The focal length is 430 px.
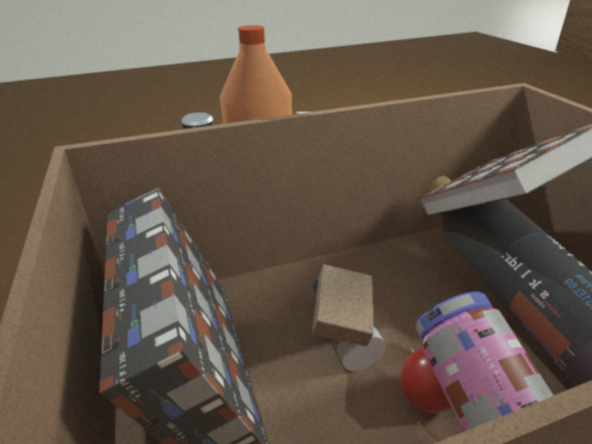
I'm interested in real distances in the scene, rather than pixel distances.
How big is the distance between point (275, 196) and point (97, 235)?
21.3 cm

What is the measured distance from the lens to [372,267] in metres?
0.61

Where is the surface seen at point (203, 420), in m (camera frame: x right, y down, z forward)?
(-0.068, 0.147, 0.325)

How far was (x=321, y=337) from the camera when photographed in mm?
508

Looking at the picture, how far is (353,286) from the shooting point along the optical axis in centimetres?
46.2

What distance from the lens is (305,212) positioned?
58.0 cm

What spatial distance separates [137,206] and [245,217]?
0.15 m

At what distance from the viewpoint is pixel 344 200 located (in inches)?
23.25

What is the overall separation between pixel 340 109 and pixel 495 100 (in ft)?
0.76

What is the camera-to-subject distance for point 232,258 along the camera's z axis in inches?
22.88

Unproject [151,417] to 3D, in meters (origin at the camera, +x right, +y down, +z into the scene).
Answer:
(-0.100, 0.134, 0.304)

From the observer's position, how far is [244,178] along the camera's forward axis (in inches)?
20.52

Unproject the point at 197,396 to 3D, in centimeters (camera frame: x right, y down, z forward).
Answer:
(-6.9, 12.3, 30.8)

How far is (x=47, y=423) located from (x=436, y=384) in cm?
30.7

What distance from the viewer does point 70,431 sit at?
29.7 centimetres

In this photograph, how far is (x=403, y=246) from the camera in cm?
64.6

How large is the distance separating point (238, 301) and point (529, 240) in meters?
0.35
